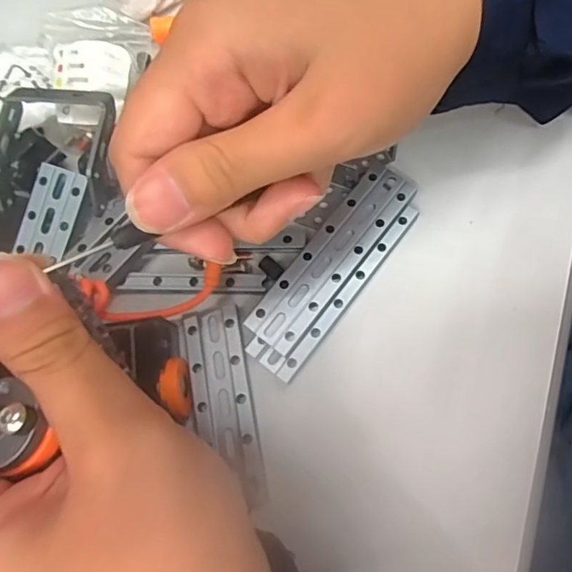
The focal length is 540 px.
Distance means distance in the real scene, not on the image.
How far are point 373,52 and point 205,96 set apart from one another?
0.046m

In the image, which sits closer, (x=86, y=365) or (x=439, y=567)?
(x=86, y=365)

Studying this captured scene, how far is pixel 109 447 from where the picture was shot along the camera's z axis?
12.6 centimetres

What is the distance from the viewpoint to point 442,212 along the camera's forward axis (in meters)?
0.247

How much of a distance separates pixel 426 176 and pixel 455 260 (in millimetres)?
43

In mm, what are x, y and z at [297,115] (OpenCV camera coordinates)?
(3, -45, 139)

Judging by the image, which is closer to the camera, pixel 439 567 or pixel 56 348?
pixel 56 348

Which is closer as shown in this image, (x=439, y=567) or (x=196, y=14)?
(x=196, y=14)

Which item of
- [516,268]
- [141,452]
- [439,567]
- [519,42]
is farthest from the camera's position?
[516,268]

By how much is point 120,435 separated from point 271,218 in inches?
2.88

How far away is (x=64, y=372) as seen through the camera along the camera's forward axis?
5.28 inches

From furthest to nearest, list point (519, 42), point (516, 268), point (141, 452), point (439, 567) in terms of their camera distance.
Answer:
point (516, 268) > point (439, 567) > point (519, 42) > point (141, 452)

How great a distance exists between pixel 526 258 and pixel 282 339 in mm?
118

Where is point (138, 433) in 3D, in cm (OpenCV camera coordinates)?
(-3.3, 3.3, 12.9)

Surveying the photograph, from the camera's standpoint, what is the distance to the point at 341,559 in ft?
0.713

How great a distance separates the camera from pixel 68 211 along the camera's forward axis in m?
0.246

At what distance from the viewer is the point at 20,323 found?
137mm

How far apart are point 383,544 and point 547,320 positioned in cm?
11.6

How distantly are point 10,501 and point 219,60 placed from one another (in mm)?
114

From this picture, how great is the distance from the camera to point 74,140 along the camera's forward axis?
10.38 inches

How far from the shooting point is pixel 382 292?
0.244 metres

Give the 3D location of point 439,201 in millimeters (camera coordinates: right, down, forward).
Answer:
(72, -40, 248)

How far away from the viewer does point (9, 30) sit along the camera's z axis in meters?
0.293
